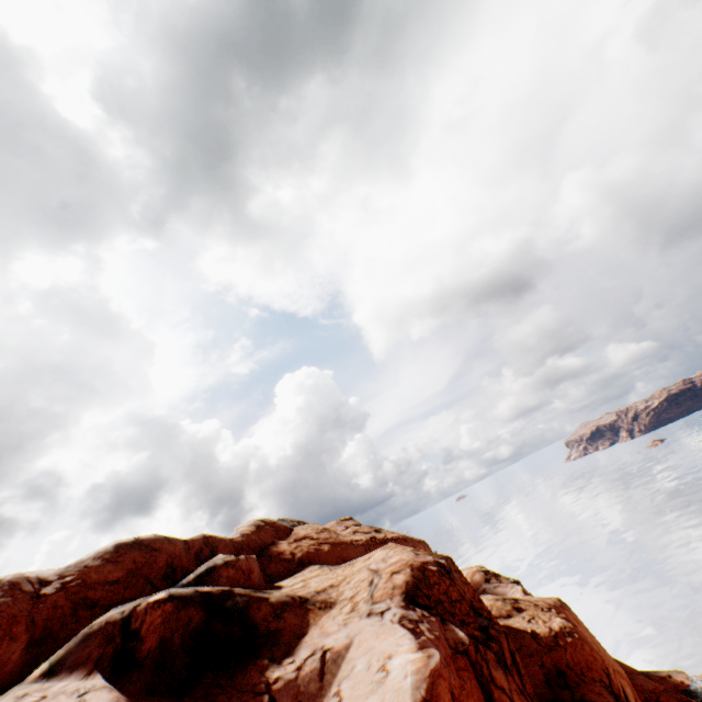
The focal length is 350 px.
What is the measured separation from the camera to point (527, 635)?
22.0 metres

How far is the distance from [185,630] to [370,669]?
8.65 meters

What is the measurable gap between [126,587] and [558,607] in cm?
3237

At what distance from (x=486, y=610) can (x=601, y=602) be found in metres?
52.2

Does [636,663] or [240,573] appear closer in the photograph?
[240,573]

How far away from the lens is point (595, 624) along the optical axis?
51.3 m

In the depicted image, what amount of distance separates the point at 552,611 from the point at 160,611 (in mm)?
26774

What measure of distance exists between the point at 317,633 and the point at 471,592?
34.0 ft

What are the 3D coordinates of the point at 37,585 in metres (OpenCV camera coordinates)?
(-17.09, 12.78, 19.16)

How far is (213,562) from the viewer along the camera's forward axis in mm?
21641

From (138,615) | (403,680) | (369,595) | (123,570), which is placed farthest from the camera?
(123,570)

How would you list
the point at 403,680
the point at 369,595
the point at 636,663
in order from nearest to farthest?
the point at 403,680, the point at 369,595, the point at 636,663

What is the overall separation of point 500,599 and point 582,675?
7.14 m

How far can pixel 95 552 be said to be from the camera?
2145cm

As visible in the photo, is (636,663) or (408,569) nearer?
(408,569)

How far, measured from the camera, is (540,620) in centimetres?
2381

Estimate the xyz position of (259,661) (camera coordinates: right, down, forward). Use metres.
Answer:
(-4.00, 13.57, 15.32)

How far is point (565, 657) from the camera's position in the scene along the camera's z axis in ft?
68.3

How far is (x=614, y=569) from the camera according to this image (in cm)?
6362

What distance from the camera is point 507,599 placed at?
27.4m

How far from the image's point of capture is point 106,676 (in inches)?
554

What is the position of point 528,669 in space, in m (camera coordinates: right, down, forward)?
(9.96, 17.92, 19.73)

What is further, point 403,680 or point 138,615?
point 138,615
